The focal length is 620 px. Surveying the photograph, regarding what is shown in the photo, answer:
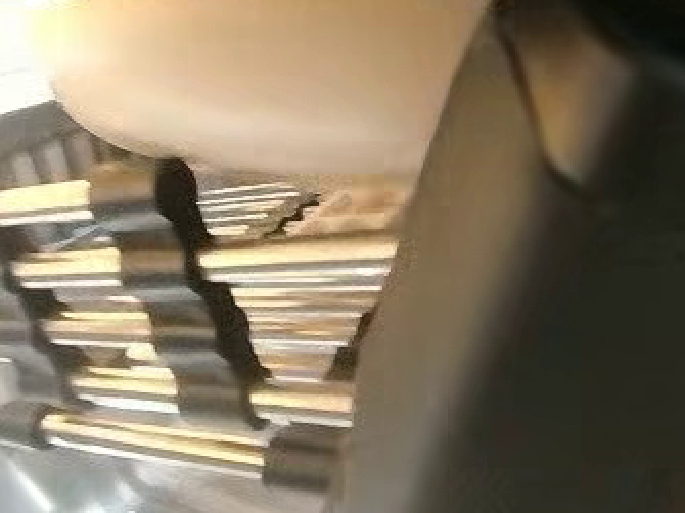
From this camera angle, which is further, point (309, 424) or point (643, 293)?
point (309, 424)

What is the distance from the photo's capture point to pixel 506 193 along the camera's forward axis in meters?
0.06

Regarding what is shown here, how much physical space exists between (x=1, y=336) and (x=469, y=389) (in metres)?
0.13

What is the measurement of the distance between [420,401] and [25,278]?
0.386 ft

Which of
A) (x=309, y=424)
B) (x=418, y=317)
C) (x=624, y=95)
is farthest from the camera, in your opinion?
(x=309, y=424)

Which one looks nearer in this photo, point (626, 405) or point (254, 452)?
point (626, 405)

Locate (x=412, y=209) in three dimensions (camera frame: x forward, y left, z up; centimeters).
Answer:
(7.4, -0.8, 0.6)

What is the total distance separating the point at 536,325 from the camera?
0.207 feet

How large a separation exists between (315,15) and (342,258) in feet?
0.14

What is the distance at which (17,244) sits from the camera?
0.518 feet

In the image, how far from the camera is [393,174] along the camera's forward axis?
0.274 ft

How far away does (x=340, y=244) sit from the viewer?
0.11m

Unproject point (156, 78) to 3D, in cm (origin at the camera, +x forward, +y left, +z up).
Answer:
(8.7, 2.7, 2.5)

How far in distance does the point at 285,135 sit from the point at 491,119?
3.3 cm

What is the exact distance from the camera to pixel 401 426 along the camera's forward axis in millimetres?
78

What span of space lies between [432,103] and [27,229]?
0.400 ft

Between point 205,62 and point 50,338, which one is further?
point 50,338

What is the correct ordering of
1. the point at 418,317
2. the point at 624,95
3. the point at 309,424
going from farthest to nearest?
the point at 309,424 → the point at 418,317 → the point at 624,95

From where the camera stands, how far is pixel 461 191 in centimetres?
6.6

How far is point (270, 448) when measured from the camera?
13.1 cm

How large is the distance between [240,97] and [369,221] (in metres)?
0.03

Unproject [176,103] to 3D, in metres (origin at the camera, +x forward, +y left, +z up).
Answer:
(0.088, 0.024, 0.022)

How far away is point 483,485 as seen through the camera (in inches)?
2.93
